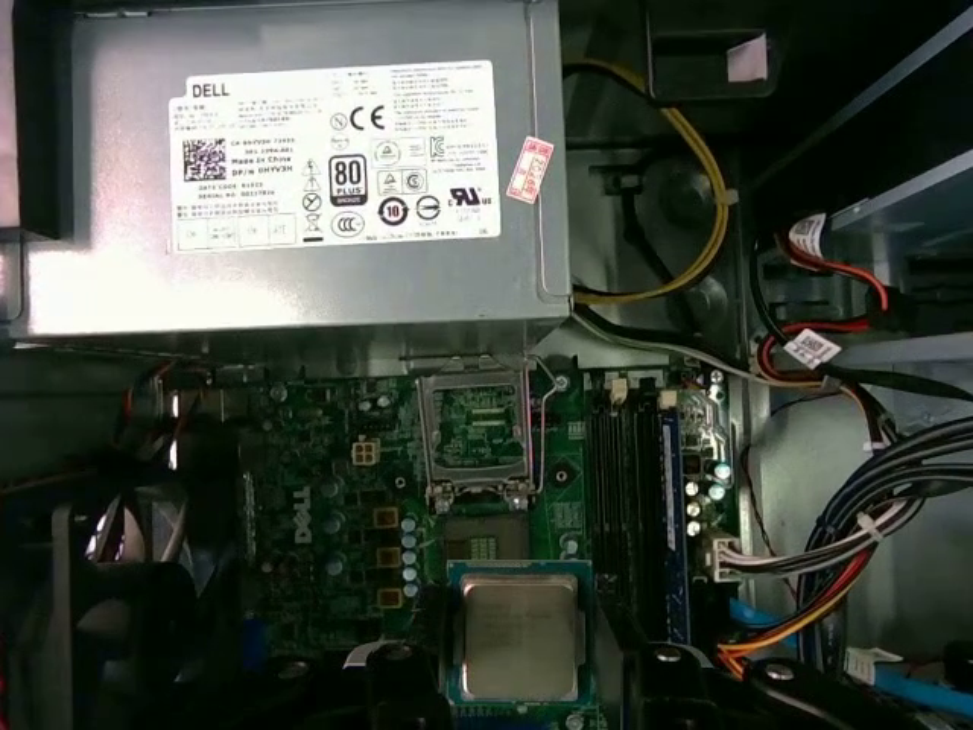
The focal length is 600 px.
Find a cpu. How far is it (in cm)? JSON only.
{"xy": [517, 633], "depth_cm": 15.3}
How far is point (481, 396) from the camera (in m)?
0.282
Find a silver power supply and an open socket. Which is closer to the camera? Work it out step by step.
Silver power supply: pixel (291, 169), depth ≈ 14.2 cm
Open socket: pixel (475, 431), depth ≈ 28.3 cm
Comparison: 14.2 < 28.3
Closer to the camera: silver power supply
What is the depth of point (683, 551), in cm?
24.8
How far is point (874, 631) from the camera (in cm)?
29.4
